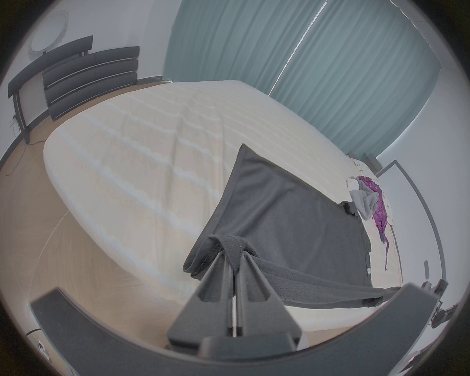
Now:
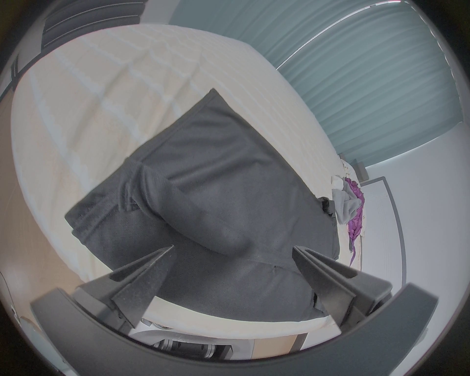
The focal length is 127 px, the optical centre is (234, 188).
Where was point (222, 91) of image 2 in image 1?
[246, 142]
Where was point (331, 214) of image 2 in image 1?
[354, 214]
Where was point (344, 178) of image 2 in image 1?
[357, 178]
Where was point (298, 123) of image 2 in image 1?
[305, 144]
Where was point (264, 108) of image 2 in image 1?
[278, 143]
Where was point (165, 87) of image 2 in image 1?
[211, 150]
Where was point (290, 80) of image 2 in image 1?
[284, 101]
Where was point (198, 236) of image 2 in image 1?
[269, 249]
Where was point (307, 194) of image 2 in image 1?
[329, 203]
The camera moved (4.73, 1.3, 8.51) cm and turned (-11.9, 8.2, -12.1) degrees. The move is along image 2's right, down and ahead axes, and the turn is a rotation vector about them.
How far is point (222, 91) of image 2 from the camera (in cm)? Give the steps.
Same point in image 1: (246, 142)
Lens distortion: too large to triangulate
Estimated depth ≈ 23.2 cm
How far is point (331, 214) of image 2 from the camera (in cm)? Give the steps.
Same point in image 1: (354, 214)
Lens distortion: too large to triangulate
Estimated depth ≈ 36.9 cm
